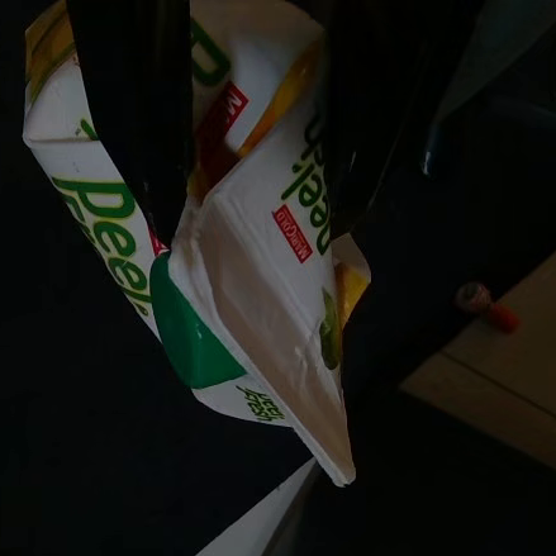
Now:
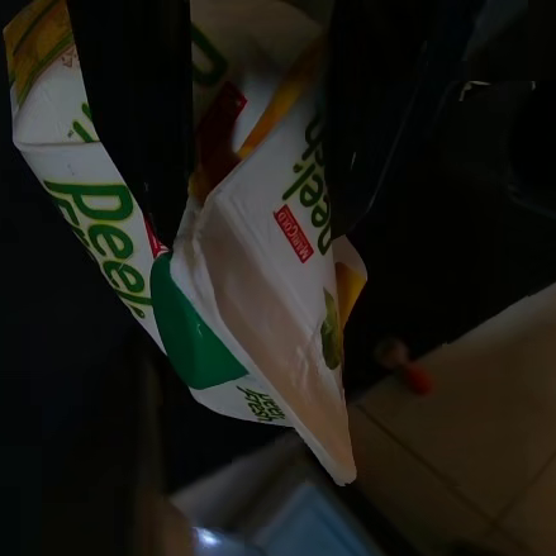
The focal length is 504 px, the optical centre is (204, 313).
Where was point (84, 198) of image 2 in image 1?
on the gripper
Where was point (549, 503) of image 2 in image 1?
out of view
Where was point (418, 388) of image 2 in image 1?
[506, 326]
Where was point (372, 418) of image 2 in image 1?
[466, 364]
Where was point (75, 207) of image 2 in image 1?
on the gripper
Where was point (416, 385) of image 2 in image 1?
[503, 324]
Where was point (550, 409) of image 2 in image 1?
out of view
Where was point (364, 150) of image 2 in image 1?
on the gripper
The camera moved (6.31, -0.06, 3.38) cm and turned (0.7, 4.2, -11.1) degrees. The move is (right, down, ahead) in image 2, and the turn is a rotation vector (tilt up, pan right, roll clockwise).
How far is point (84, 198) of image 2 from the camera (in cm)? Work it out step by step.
Match in image 1: it moves with the camera, so can't triangulate
Estimated depth ≈ 11.7 cm
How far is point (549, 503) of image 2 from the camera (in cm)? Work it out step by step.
Match in image 1: out of view, so can't triangulate
Estimated depth ≈ 79.1 cm
